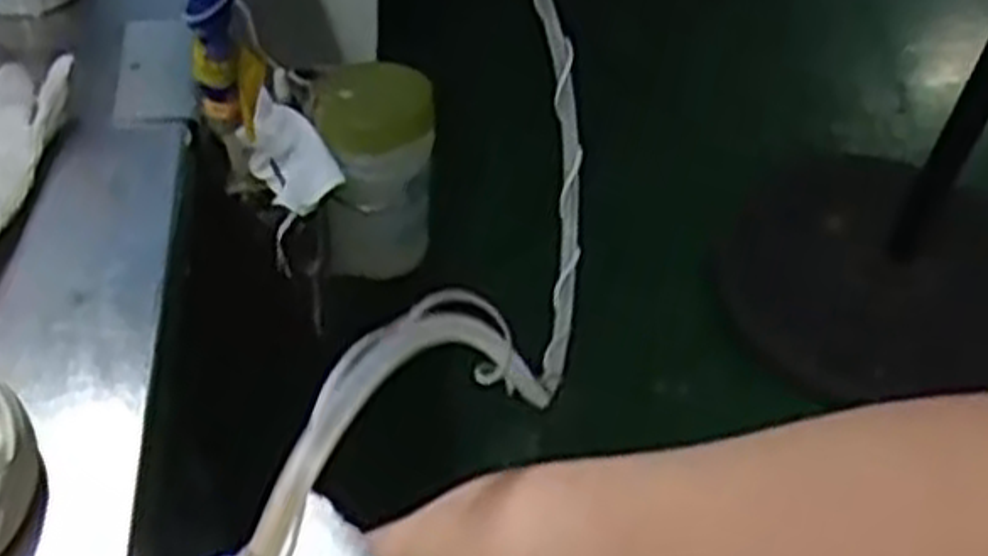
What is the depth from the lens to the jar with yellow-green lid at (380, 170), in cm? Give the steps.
Opposite edges: (373, 60), (373, 280)
Physical span across the line of sight ≈ 14.3 cm
Span in the image = 280 - 60 = 220 px
Focal length ≈ 1230 px
Depth = focal length * physical span / span in the image = 1230 * 14.3 / 220 = 80.0 cm
